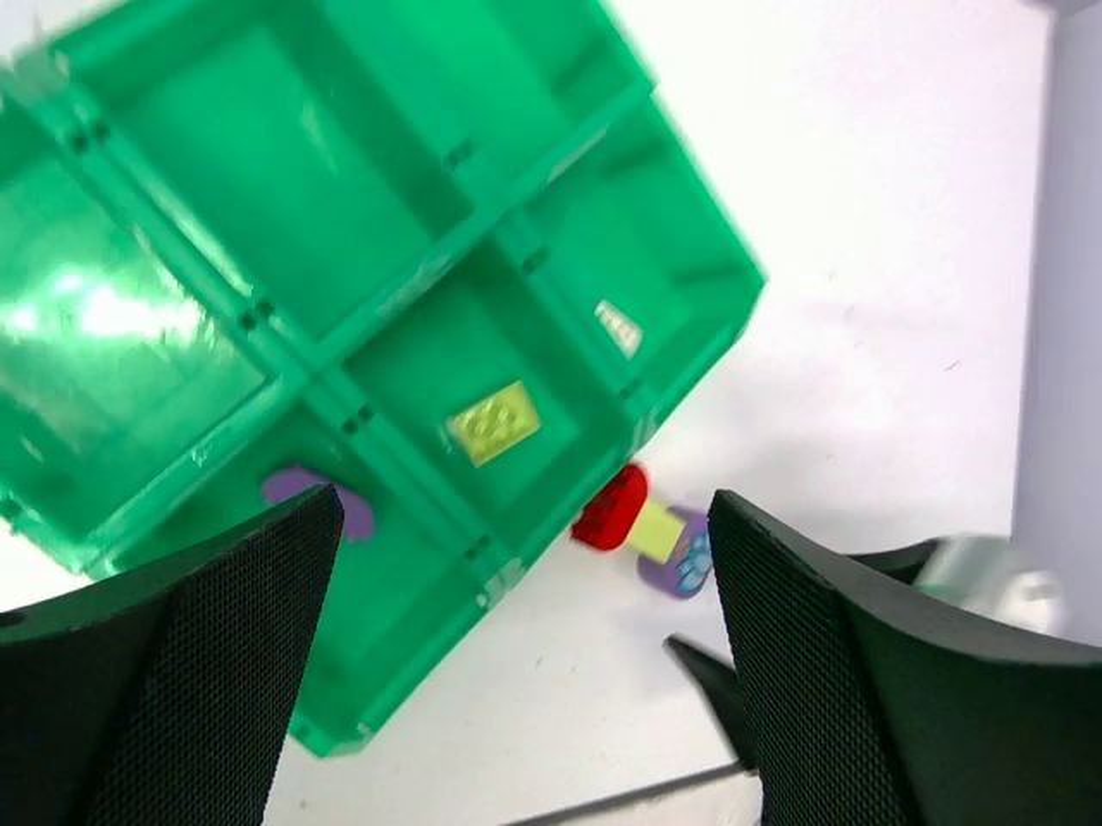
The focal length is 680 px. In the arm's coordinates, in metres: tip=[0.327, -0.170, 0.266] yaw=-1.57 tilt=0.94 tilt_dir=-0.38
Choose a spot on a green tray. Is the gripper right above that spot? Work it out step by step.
Green tray: at (307, 228)
Spot straight below the gripper: (360, 442)
Offset right in the image ≈ -0.015 m
Offset up in the image ≈ 0.112 m
Image right, in the arm's axes = (cos(yaw), sin(yaw)) = (cos(-1.57), sin(-1.57)) = (0.001, -1.000)
Image up, in the arm's axes = (-sin(yaw), cos(yaw)) = (1.000, 0.001)
Move = offset right * image right + offset up * image up = -0.015 * (0.001, -1.000) + 0.112 * (1.000, 0.001) = (0.112, 0.015) m
New position = tip + move = (0.327, -0.170) + (0.112, 0.015) = (0.439, -0.155) m
Length of the move = sqrt(0.112^2 + 0.015^2) = 0.113 m
Lined up (within 0.02 m)? 0.113 >= 0.02, so no
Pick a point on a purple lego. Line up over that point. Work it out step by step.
Purple lego: at (686, 568)
Spot straight below the gripper: (360, 442)
Offset right in the image ≈ 0.227 m
Offset up in the image ≈ -0.096 m
Image right, in the arm's axes = (cos(yaw), sin(yaw)) = (cos(-1.57), sin(-1.57)) = (0.001, -1.000)
Image up, in the arm's axes = (-sin(yaw), cos(yaw)) = (1.000, 0.001)
Move = offset right * image right + offset up * image up = 0.227 * (0.001, -1.000) + (-0.096) * (1.000, 0.001) = (-0.096, -0.227) m
New position = tip + move = (0.327, -0.170) + (-0.096, -0.227) = (0.231, -0.397) m
Length of the move = sqrt((-0.096)^2 + (-0.227)^2) = 0.246 m
Lined up before the move (within 0.02 m)? 0.246 >= 0.02, so no
